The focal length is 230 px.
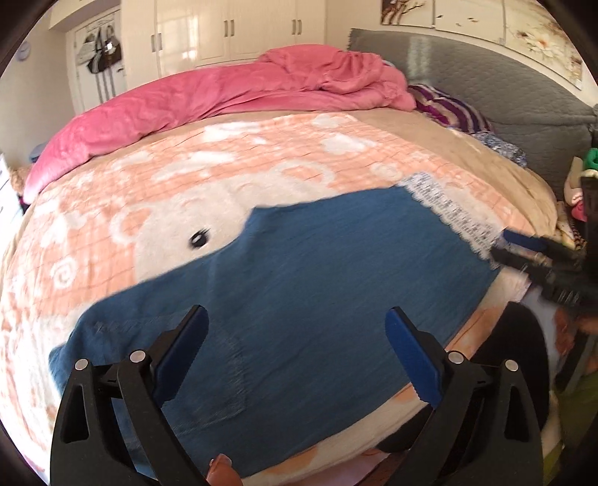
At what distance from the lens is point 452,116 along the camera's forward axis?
79.5 cm

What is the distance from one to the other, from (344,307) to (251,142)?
0.407m

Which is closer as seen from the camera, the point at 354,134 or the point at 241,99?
the point at 354,134

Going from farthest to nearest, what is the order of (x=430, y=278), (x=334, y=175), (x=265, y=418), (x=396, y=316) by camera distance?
1. (x=334, y=175)
2. (x=430, y=278)
3. (x=265, y=418)
4. (x=396, y=316)

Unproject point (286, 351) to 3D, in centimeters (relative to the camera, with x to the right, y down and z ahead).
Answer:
(-0.8, 8.0, 16.2)

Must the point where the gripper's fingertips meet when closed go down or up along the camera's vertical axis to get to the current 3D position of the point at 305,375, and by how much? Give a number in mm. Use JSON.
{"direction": "down", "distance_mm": 60}

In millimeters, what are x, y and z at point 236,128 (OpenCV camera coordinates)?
(-148, -291, 499)

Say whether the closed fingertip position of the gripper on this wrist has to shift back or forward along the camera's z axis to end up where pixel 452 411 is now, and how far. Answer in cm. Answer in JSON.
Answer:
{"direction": "back", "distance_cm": 9.2}

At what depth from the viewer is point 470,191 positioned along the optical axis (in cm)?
36.3

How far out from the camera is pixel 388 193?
1.040 ft

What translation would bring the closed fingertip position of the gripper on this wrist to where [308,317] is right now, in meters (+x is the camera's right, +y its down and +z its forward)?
(0.010, 0.024, 0.051)

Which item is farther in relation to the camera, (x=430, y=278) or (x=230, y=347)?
(x=430, y=278)

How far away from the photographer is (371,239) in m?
0.245

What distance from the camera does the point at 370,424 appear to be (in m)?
0.134

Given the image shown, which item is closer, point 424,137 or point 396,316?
point 396,316

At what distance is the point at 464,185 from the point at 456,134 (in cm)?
60.5

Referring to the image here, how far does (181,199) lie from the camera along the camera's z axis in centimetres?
31.7

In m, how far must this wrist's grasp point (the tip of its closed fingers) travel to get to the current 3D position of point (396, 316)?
0.059

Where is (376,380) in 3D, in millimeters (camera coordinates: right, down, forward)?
(62, 104, 148)

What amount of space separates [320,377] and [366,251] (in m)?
0.137

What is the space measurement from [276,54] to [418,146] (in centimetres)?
77.5

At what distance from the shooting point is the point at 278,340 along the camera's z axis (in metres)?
0.167

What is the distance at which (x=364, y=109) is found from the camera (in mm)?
817

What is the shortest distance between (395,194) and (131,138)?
792 millimetres

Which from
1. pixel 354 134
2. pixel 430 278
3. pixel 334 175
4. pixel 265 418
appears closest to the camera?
pixel 265 418

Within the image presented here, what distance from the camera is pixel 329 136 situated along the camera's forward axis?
491 mm

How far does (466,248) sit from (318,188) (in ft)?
0.757
